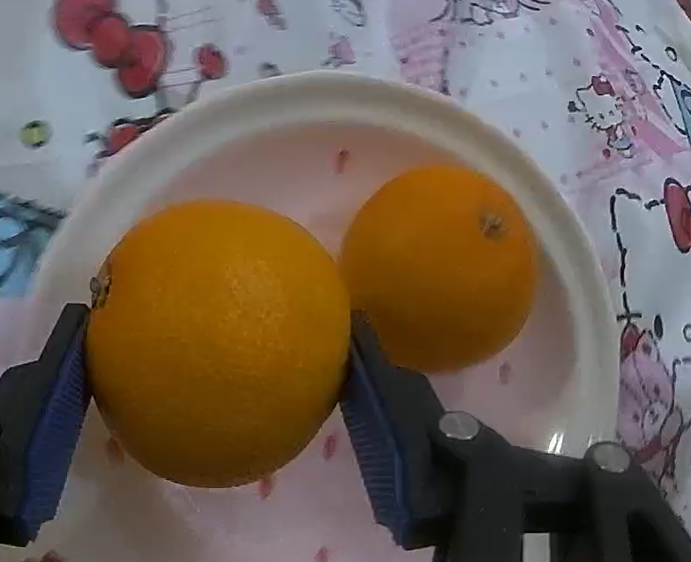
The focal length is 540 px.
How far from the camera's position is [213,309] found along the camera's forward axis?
0.298ft

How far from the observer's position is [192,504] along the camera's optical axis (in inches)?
6.25

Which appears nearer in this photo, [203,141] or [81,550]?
[81,550]

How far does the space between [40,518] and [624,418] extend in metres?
0.206

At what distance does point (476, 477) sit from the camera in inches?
2.98

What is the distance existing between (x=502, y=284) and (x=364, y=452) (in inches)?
2.83

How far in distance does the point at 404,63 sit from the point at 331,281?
0.128 m

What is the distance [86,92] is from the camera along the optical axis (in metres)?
0.163

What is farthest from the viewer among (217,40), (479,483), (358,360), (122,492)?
(217,40)

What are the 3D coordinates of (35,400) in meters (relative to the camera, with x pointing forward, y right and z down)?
(0.078, -0.049, 0.022)

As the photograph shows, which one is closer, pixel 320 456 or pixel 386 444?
pixel 386 444

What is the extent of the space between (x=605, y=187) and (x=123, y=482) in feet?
0.690

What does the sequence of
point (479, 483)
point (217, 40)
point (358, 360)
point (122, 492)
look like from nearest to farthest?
point (479, 483) → point (358, 360) → point (122, 492) → point (217, 40)

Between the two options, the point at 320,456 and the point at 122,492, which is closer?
the point at 122,492

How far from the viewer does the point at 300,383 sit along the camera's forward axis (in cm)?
9.7

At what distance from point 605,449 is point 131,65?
18.1cm

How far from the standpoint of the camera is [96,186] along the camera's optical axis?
14.3 centimetres

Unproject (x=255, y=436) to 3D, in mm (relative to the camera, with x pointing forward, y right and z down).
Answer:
(95, -15, 28)

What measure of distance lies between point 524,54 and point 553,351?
12.5 centimetres

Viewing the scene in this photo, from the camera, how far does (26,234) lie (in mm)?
150

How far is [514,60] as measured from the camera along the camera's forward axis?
217 mm

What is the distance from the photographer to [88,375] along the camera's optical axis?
98 mm

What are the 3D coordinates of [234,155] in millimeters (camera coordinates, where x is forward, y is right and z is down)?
(167, -35, -40)
